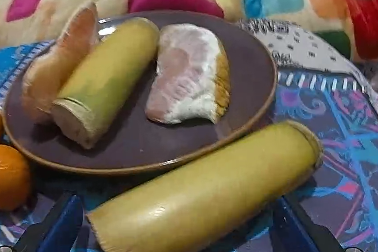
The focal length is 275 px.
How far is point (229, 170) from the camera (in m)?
0.106
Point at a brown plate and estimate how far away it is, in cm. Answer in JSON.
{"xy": [254, 82], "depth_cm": 16.7}
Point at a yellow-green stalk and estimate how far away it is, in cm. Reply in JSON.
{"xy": [205, 193], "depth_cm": 10.0}
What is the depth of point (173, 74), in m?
0.171
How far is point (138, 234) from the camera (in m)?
0.089
